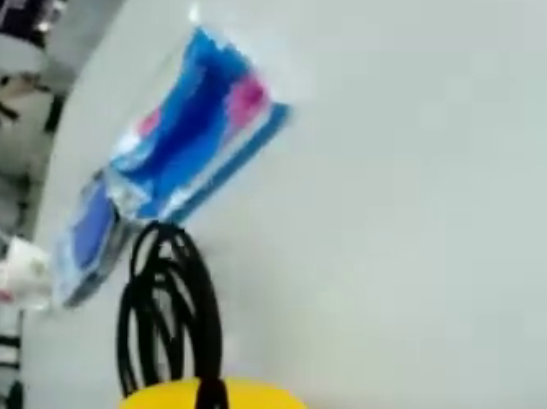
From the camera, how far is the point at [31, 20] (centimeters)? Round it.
about 250 cm

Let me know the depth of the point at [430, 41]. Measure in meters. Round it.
about 0.11 m

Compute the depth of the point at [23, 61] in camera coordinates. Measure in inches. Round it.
about 116 in

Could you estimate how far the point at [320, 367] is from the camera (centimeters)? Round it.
about 11 cm

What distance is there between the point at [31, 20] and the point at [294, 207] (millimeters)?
about 3831 mm

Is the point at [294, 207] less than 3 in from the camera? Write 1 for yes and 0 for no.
0

